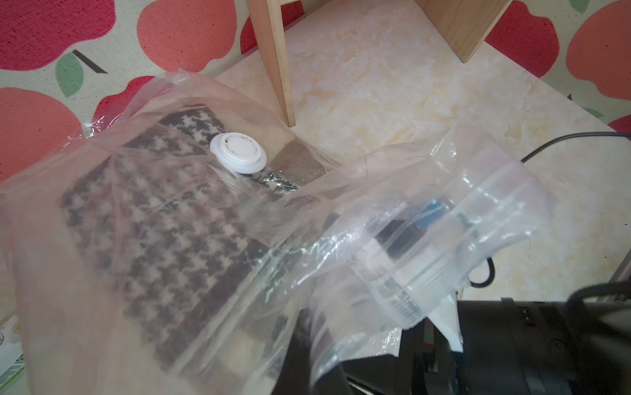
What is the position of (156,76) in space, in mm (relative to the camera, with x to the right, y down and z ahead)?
(-293, -207, 415)

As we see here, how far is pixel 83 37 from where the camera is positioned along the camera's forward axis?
0.32m

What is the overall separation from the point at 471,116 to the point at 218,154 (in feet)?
1.47

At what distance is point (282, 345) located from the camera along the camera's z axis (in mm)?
188

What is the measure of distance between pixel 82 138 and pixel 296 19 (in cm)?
48.9

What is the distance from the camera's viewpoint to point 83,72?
34.7 centimetres

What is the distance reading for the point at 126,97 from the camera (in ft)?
1.33

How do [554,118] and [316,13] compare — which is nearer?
[554,118]

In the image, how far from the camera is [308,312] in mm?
87

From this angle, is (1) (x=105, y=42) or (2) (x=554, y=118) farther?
(2) (x=554, y=118)

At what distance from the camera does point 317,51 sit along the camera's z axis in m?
0.47

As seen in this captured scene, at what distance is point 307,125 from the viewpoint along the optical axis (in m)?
0.41

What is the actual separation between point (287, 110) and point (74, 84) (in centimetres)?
33.9

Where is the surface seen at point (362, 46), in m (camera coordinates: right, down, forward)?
(0.107, -0.294, 0.471)

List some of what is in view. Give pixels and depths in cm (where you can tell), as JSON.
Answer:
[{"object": "vacuum bag", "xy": [190, 102]}, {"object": "round white valve cap", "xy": [237, 151], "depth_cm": 27.4}]

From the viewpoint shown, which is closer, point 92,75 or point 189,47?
point 92,75

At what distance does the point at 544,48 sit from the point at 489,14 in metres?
0.19

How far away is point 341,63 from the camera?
0.46 meters
